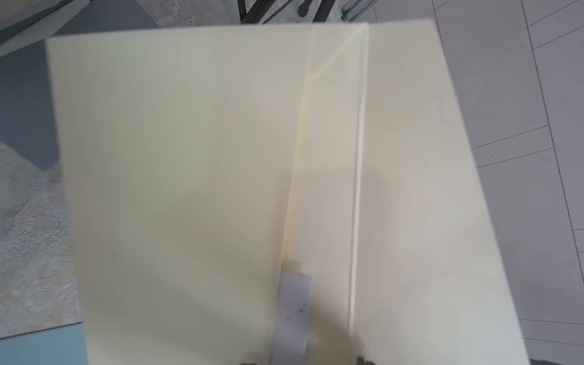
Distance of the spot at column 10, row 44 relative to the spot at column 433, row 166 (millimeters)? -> Roughly 398 mm
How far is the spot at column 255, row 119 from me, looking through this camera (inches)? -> Roughly 3.6 in
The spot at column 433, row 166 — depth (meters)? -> Roughly 0.084 m
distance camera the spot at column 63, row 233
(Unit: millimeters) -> Roughly 293 mm
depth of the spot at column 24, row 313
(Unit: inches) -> Roughly 10.3 in
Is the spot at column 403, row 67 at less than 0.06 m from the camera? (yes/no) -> No
